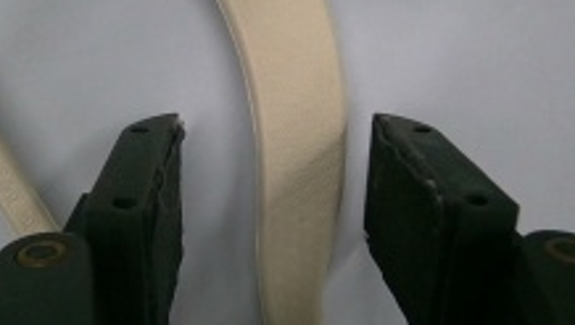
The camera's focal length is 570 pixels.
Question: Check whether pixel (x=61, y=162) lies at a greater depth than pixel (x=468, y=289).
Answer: Yes.

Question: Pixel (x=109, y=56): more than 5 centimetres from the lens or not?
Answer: Yes.

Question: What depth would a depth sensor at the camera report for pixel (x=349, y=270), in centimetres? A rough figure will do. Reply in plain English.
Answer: That's 11 centimetres.

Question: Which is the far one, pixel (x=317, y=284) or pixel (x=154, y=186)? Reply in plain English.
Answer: The farther one is pixel (x=317, y=284).

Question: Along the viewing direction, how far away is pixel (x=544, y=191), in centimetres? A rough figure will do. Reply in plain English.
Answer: Its depth is about 12 centimetres.

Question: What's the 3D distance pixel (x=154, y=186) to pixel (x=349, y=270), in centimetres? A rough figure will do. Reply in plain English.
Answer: The distance is about 5 centimetres.

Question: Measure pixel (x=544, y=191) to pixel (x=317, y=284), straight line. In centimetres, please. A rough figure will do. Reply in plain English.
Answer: I'd say 5 centimetres.

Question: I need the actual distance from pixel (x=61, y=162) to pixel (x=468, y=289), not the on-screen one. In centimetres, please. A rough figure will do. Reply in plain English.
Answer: 7 centimetres or so.

